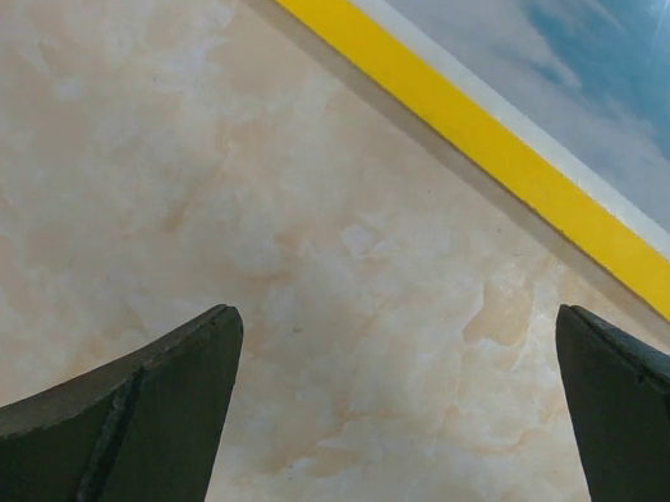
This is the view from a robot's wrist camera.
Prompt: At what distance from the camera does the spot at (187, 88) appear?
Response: 28.2 centimeters

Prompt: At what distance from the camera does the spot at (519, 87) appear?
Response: 25.4 centimeters

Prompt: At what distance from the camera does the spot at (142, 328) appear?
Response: 29.2 centimeters

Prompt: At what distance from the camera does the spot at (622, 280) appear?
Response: 24.5 centimeters

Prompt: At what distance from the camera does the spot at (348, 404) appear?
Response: 27.7 centimeters

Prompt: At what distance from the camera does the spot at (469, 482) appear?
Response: 26.9 centimeters

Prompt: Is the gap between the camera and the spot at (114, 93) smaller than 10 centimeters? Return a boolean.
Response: false

